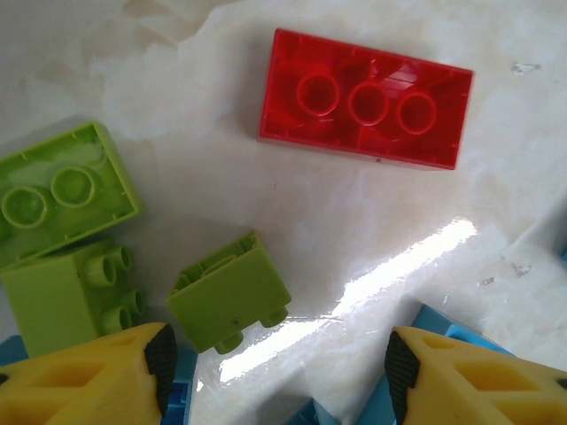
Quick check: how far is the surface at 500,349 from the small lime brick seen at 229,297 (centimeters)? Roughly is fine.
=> 10 cm
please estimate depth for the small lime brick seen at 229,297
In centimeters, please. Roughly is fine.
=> 10 cm
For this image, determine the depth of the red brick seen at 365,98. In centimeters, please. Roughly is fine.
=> 11 cm
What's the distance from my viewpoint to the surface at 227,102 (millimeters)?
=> 123 mm
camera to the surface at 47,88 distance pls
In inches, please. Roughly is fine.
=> 5 in
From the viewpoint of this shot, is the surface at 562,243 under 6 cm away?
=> no
